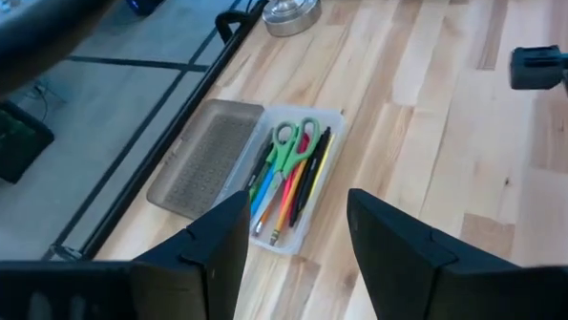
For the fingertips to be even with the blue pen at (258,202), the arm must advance 292 millimeters.
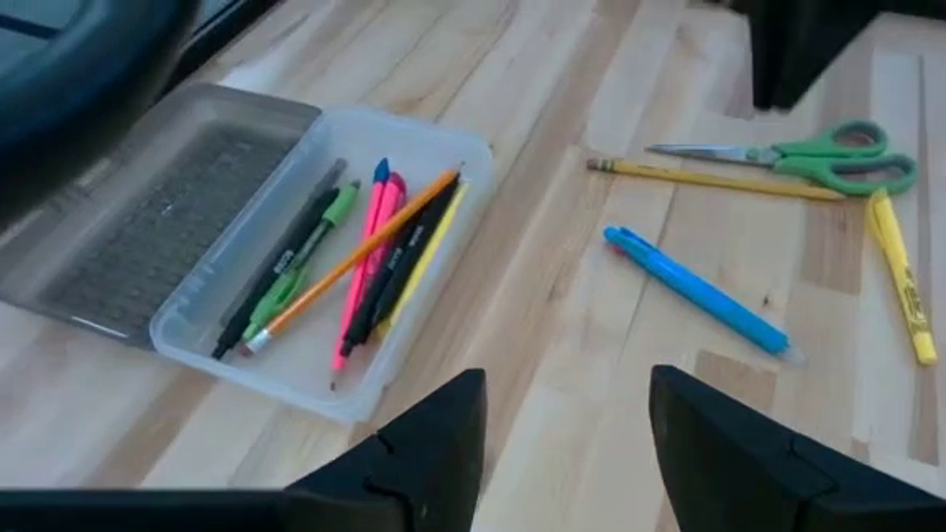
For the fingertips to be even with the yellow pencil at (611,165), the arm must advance 326 millimeters.
